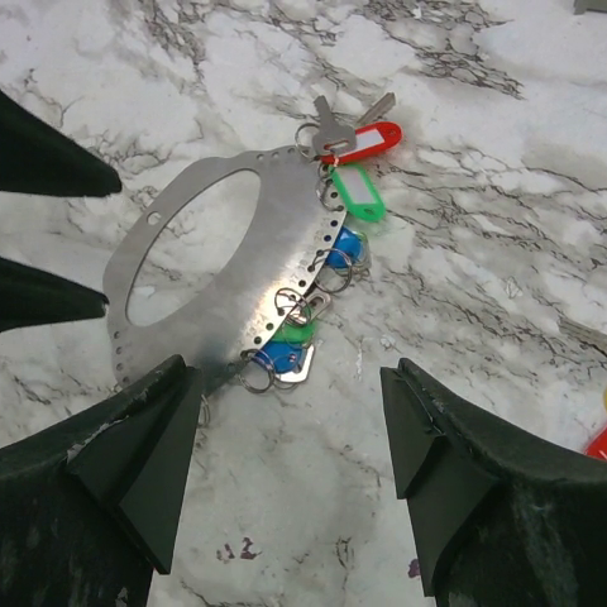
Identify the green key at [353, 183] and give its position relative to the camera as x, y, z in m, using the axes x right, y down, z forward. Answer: (0.025, -0.069, 0.278)
